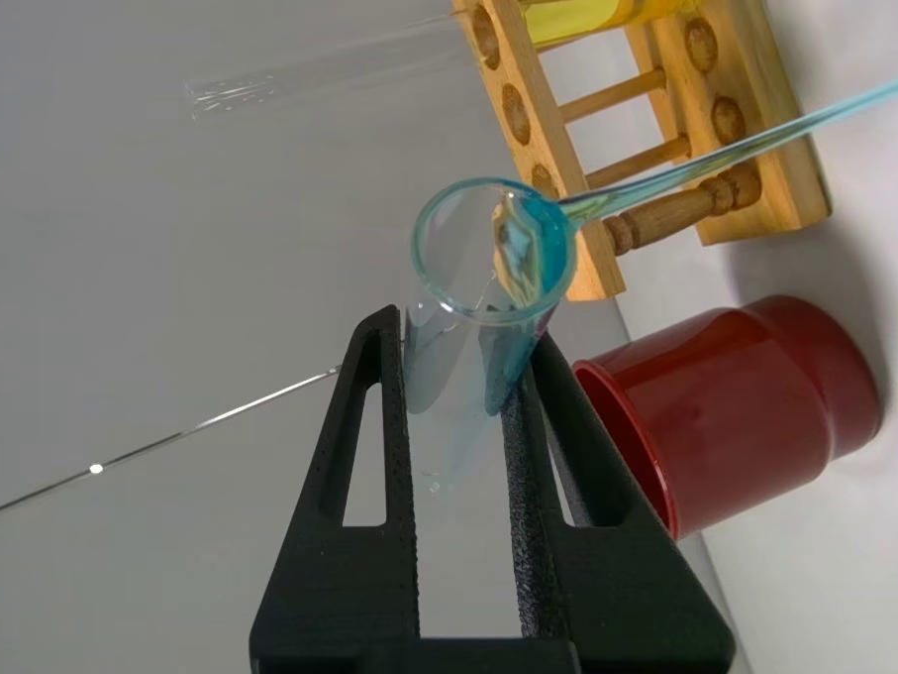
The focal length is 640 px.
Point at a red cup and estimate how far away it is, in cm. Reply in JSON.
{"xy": [737, 399], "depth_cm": 23.2}
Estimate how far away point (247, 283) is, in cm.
42.7
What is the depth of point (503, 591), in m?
0.46
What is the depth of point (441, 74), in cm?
42.4
